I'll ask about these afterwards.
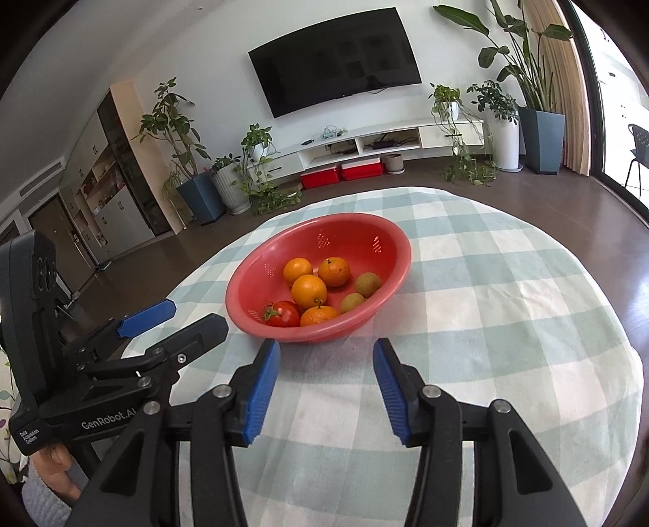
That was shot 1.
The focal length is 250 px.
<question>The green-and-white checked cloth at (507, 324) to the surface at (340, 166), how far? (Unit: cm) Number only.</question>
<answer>215.7</answer>
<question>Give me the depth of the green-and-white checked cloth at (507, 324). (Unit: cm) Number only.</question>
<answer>17.9</answer>
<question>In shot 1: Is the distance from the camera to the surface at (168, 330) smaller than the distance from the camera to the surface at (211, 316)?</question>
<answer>no</answer>
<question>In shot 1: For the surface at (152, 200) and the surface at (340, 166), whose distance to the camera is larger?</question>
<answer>surface at (152, 200)</answer>
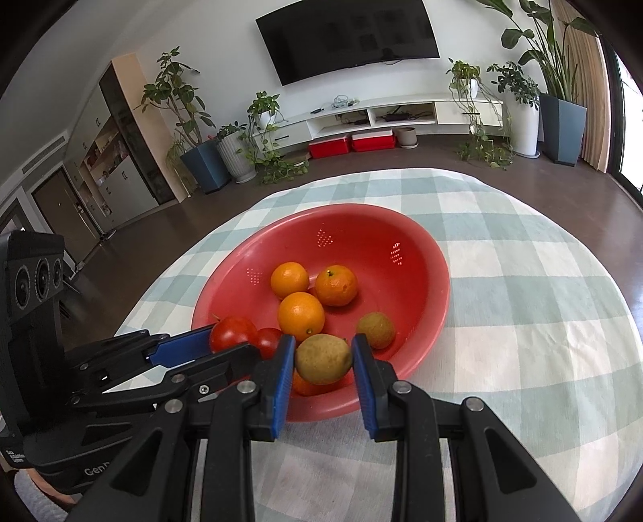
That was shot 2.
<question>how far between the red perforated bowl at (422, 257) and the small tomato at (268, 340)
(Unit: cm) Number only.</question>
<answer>12.6</answer>
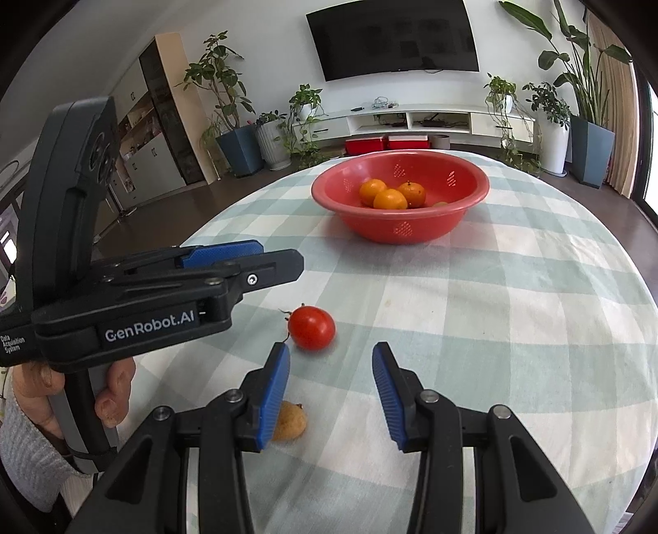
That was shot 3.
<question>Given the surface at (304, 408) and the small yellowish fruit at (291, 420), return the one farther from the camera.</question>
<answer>surface at (304, 408)</answer>
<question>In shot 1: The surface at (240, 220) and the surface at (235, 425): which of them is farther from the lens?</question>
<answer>surface at (240, 220)</answer>
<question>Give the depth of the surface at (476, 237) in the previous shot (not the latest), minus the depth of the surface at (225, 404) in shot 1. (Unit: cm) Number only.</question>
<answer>15.6</answer>
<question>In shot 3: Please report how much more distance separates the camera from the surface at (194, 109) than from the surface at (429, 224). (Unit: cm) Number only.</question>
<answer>193.5</answer>
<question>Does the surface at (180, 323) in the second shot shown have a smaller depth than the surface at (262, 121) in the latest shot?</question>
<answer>yes</answer>
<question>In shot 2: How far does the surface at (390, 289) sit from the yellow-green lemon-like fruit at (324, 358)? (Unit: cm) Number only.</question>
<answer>11.6</answer>
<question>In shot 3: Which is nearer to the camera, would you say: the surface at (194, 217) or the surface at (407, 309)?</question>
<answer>surface at (407, 309)</answer>
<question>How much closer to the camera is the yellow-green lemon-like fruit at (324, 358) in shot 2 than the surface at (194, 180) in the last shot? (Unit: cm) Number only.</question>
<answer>269.4</answer>
